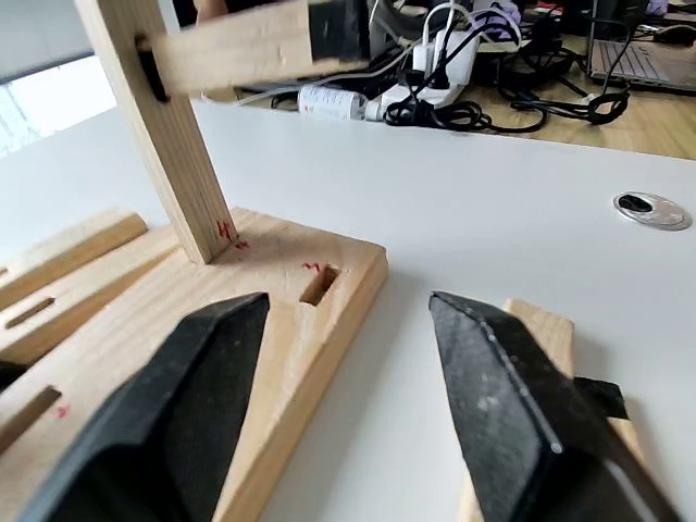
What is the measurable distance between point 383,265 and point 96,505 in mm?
206

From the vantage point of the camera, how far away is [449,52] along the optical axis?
0.489m

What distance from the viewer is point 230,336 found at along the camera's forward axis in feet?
0.248

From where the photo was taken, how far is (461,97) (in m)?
0.559

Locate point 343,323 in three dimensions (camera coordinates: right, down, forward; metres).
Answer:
(-0.003, 0.025, 0.195)

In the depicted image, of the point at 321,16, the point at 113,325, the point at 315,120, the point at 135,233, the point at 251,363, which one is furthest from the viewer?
the point at 315,120

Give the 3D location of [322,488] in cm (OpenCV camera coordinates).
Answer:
(-1.2, 9.7, 15.5)

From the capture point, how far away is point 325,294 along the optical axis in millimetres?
205

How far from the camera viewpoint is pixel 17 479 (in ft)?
0.463

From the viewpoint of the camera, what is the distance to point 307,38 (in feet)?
0.439

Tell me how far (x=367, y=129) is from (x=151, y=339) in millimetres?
383

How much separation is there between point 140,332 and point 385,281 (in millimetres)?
160

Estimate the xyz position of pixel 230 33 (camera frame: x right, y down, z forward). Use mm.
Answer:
(-53, -110, 147)

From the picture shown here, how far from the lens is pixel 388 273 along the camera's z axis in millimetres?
252

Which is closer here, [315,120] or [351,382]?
[351,382]

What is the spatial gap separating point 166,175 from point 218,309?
0.151m

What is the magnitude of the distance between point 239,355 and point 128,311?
0.537 feet

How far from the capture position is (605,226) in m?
0.280

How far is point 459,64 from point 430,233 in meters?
0.369

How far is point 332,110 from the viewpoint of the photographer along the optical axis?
0.486 m

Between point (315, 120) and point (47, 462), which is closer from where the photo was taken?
point (47, 462)

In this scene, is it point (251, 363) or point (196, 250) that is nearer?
point (251, 363)

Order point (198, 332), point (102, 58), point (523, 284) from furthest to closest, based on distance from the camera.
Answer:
point (523, 284) > point (102, 58) > point (198, 332)
